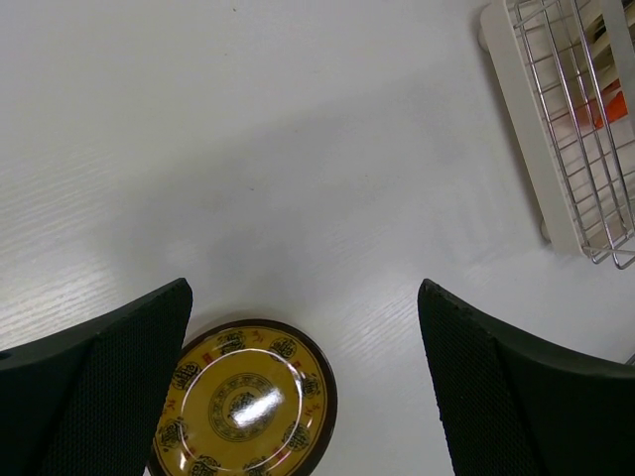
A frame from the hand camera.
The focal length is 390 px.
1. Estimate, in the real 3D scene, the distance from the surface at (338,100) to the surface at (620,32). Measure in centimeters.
About 22.1 cm.
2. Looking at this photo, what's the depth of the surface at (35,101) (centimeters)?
About 25.8 cm.
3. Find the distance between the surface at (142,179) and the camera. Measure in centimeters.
About 28.3 cm.
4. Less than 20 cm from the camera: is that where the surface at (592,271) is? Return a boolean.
False
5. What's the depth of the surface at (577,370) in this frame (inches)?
About 2.5 in.
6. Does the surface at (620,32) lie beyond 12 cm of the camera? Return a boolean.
True
